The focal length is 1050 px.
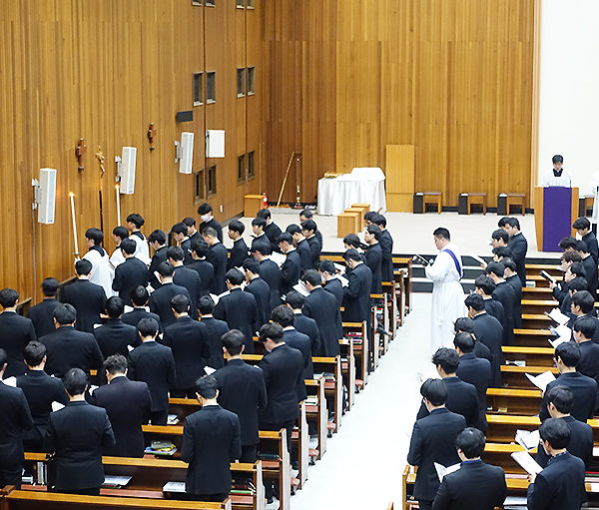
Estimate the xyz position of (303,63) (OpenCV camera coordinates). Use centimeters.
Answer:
(10, -444, 2422)

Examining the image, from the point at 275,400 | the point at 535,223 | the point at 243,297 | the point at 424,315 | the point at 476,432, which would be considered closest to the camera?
the point at 476,432

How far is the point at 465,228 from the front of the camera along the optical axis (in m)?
21.7

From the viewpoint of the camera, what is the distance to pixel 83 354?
9.11m

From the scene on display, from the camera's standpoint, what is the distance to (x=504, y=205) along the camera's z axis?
76.4ft

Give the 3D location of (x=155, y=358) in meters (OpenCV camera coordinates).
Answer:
(-1.23, 0.88, 8.90)

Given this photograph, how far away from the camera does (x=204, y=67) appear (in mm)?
19688

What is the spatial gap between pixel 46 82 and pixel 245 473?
6.93 m

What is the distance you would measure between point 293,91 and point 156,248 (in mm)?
11795

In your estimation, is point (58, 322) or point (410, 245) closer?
point (58, 322)

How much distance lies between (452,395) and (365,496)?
6.44 feet

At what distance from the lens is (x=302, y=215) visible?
50.1ft

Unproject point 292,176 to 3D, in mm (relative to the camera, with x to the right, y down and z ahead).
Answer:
(-176, -1857, 24625)

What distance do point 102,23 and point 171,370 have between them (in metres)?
7.47

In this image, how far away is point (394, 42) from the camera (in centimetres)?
2377

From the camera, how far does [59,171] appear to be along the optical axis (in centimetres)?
1354

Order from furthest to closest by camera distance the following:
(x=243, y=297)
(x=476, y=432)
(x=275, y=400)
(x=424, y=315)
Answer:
1. (x=424, y=315)
2. (x=243, y=297)
3. (x=275, y=400)
4. (x=476, y=432)

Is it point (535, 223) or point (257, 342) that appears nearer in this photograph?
point (257, 342)

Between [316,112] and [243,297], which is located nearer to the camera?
[243,297]

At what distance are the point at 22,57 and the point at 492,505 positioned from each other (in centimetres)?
838

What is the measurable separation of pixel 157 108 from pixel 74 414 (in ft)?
33.9

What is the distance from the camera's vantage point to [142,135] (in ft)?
53.7

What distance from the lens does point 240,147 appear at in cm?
2277
